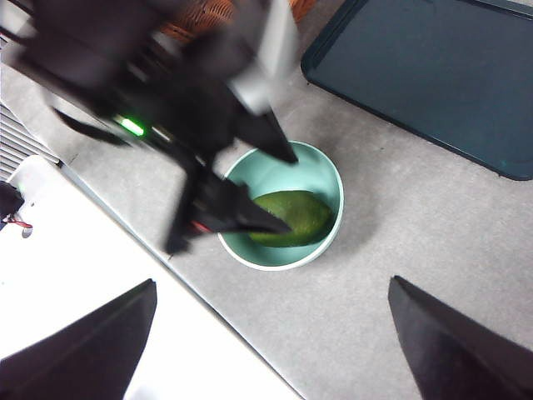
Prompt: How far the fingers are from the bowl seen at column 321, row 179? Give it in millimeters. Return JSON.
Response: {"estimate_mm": 246}

